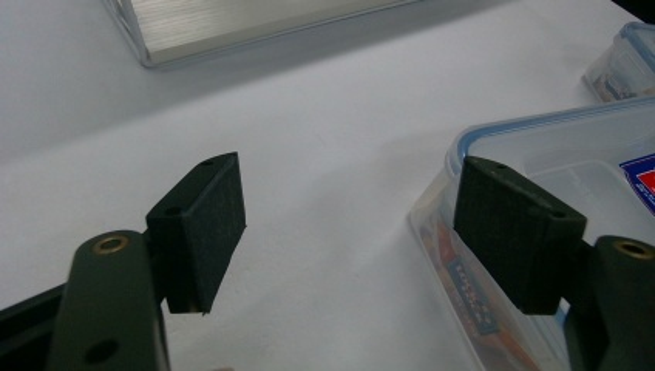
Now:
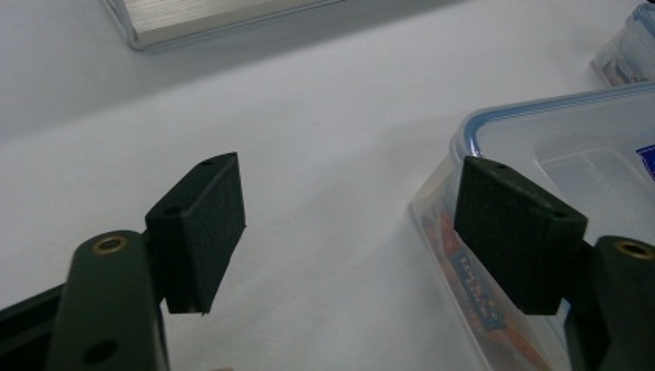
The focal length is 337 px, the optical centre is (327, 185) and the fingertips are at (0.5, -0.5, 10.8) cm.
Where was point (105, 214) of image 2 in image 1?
[116, 222]
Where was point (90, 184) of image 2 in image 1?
[103, 195]
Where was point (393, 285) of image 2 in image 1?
[391, 292]
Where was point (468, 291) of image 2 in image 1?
[464, 297]
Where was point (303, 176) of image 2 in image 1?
[304, 187]
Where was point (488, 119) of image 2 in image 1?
[482, 135]
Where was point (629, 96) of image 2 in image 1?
[619, 111]
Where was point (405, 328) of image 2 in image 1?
[404, 333]
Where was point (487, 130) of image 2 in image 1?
[480, 145]
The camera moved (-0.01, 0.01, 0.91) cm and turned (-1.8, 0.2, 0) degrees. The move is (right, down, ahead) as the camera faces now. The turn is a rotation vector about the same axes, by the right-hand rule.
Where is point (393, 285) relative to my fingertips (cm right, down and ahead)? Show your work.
Match in image 1: (391, 292)
Lens distortion: small
Without the rotation = (391, 292) rotated by (1.8, -0.2, 0) degrees = (389, 280)
Parallax in y = 280 - 285 = -5 px, too small to triangulate
Estimated depth: about 16.8 cm
Right of the camera = (x - centre x) * depth / focal length = (393 - 327) * 16.8 / 337 = 3.3 cm
Down from the camera = (y - centre y) * depth / focal length = (285 - 185) * 16.8 / 337 = 5.0 cm
From the fingertips = (right, down, depth) - fingertips = (3.3, 5.0, 16.8) - (0.5, -0.5, 10.8) = (2.8, 5.5, 6.0) cm
Between the fingers? no
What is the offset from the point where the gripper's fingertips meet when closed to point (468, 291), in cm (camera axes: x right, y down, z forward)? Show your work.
Match in image 1: (464, 297)
Lens distortion: small
Without the rotation = (464, 297) rotated by (1.8, -0.2, 0) degrees = (461, 285)
Parallax in x = 461 - 468 = -7 px, too small to triangulate
Estimated depth: about 16.0 cm
Right of the camera = (x - centre x) * depth / focal length = (468 - 327) * 16.0 / 337 = 6.7 cm
Down from the camera = (y - centre y) * depth / focal length = (291 - 185) * 16.0 / 337 = 5.0 cm
From the fingertips = (right, down, depth) - fingertips = (6.7, 5.0, 16.0) - (0.5, -0.5, 10.8) = (6.2, 5.5, 5.2) cm
Between the fingers? no
